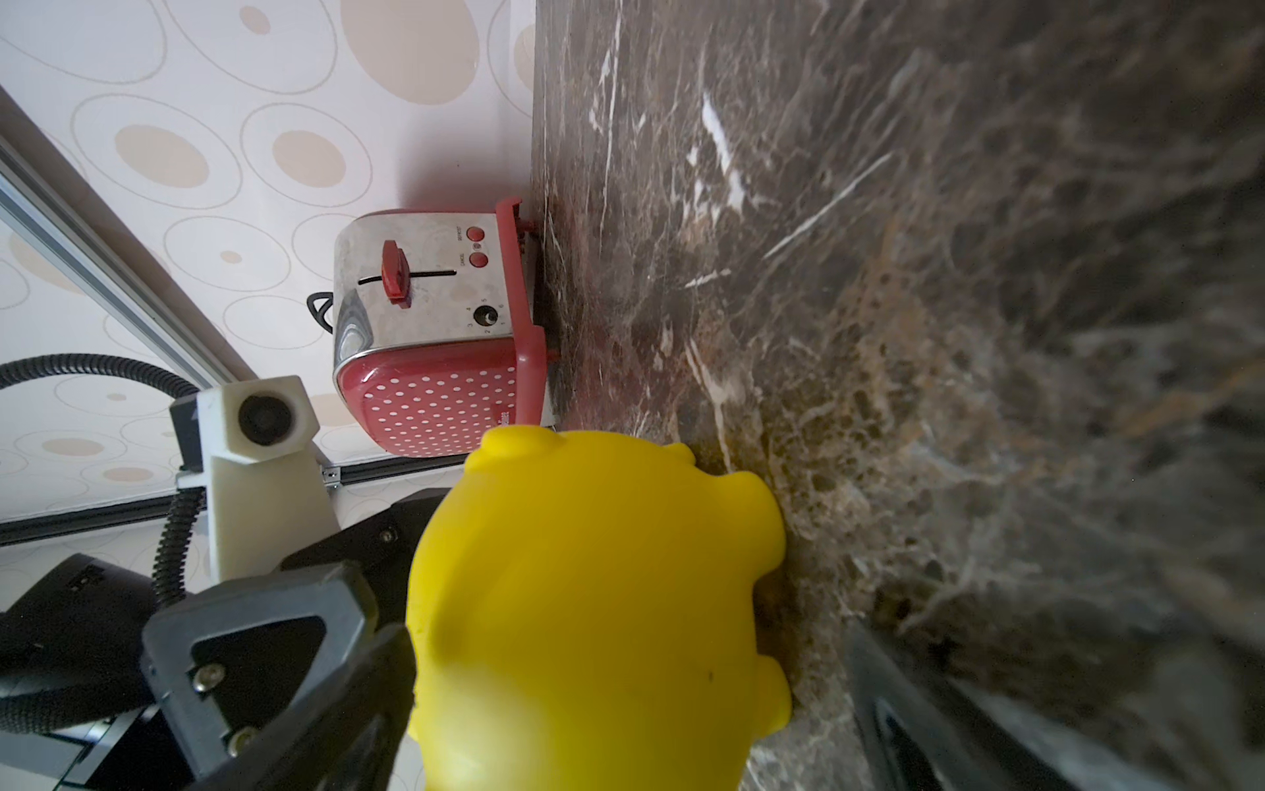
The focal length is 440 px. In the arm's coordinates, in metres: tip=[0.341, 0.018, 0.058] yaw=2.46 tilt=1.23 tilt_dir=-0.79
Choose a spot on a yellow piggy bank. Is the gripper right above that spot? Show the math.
Yellow piggy bank: pixel (551, 616)
Spot straight below the gripper: (823, 586)
Gap right in the image ≈ -0.011 m
Gap up in the image ≈ 0.001 m
Image right, in the arm's axes = (cos(yaw), sin(yaw)) = (cos(2.46), sin(2.46)) = (-0.777, 0.630)
Image up, in the arm's axes = (-sin(yaw), cos(yaw)) = (-0.630, -0.777)
Move = gap right × image right + gap up × image up = -0.011 × (-0.777, 0.630) + 0.001 × (-0.630, -0.777) = (0.008, -0.008) m
New position = tip + move = (0.341, 0.018) + (0.008, -0.008) = (0.349, 0.010) m
Length of the move = √(0.008² + (-0.008)²) = 0.011 m
Lined up (within 0.02 m)? 0.011 < 0.02, so yes
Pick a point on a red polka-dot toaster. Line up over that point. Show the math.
Red polka-dot toaster: pixel (441, 364)
Spot straight below the gripper: (823, 586)
Gap right in the image ≈ -0.323 m
Gap up in the image ≈ -0.029 m, after correcting for the viewing angle (in raw pixels, the point is above the landing spot)
Image right, in the arm's axes = (cos(yaw), sin(yaw)) = (cos(2.46), sin(2.46)) = (-0.777, 0.630)
Image up, in the arm's axes = (-sin(yaw), cos(yaw)) = (-0.630, -0.777)
Move = gap right × image right + gap up × image up = -0.323 × (-0.777, 0.630) + (-0.029) × (-0.630, -0.777) = (0.269, -0.181) m
New position = tip + move = (0.341, 0.018) + (0.269, -0.181) = (0.610, -0.163) m
Length of the move = √(0.269² + (-0.181)²) = 0.324 m
Lined up before moving (within 0.02 m)? 0.324 ≥ 0.02, so no
